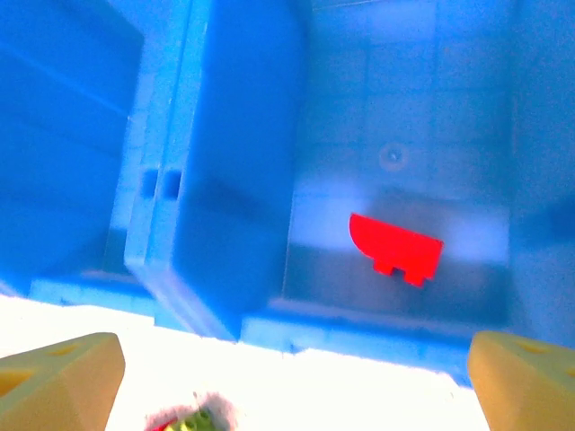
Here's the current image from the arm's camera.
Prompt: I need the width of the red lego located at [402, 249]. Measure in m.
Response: About 0.025 m across.

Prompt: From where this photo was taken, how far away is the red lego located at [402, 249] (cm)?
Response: Close to 17.4 cm.

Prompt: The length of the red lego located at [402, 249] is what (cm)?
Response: Around 4.3 cm long.

